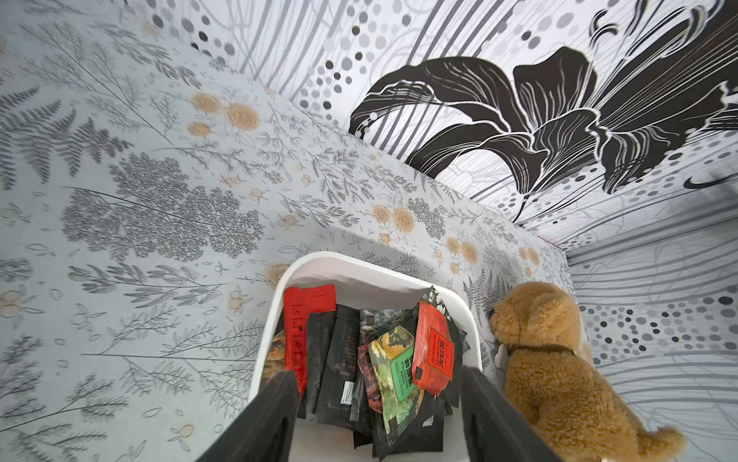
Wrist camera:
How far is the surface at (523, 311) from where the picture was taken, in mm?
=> 400 millimetres
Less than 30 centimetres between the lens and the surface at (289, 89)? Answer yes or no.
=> no
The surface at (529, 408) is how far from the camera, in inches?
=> 13.8 inches
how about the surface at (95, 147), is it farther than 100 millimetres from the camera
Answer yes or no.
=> yes
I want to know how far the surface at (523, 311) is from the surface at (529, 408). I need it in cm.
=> 12.1 centimetres
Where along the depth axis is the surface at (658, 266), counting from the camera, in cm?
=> 58.8 centimetres
